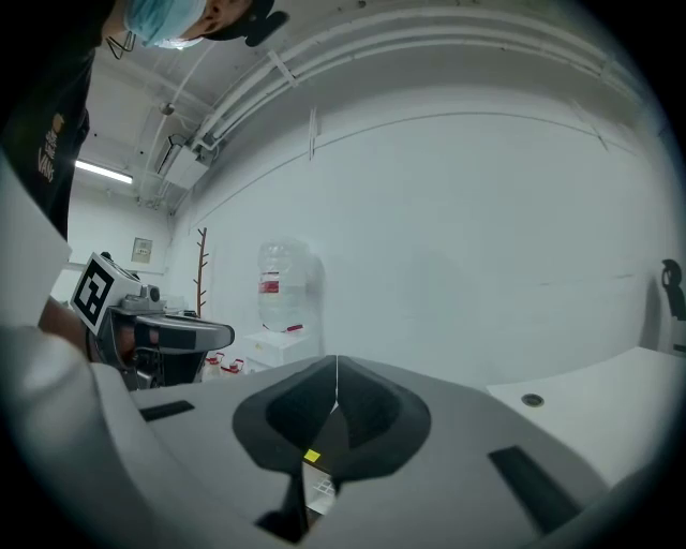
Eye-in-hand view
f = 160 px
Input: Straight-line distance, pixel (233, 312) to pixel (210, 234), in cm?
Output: approx. 105.9 centimeters
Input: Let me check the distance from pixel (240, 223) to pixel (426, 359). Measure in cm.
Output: approx. 165.8 centimeters
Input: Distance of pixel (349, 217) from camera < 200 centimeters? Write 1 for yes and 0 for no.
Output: 1
